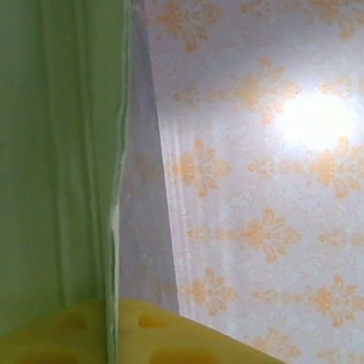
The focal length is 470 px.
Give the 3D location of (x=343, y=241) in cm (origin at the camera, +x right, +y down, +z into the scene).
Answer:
(14.7, 5.4, 46.2)

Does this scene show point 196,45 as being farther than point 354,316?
No

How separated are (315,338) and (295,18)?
1.064 ft

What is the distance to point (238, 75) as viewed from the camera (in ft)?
1.341

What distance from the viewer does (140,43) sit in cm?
38.4

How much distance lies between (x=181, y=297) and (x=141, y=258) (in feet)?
0.499

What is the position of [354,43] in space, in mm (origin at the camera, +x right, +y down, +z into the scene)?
(135, -110, 383)

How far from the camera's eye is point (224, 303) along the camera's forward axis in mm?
520

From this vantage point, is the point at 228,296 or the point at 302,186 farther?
the point at 228,296

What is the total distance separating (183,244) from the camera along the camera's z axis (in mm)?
495

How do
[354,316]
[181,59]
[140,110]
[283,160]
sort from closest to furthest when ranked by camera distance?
[140,110]
[181,59]
[283,160]
[354,316]

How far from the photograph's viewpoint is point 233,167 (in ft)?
1.469

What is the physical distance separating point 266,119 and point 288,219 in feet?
0.334

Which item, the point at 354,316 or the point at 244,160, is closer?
the point at 244,160

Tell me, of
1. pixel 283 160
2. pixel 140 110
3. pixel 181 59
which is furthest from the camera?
pixel 283 160

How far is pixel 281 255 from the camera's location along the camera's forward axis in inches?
18.94

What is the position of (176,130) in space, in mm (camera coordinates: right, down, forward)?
(-6, -48, 441)

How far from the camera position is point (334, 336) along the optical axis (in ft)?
1.678

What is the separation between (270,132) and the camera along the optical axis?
42.7cm

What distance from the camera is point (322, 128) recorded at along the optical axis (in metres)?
0.418

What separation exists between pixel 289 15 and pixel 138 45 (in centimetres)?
12.3

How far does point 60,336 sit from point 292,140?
0.376 metres

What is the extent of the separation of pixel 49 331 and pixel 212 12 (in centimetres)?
35.7
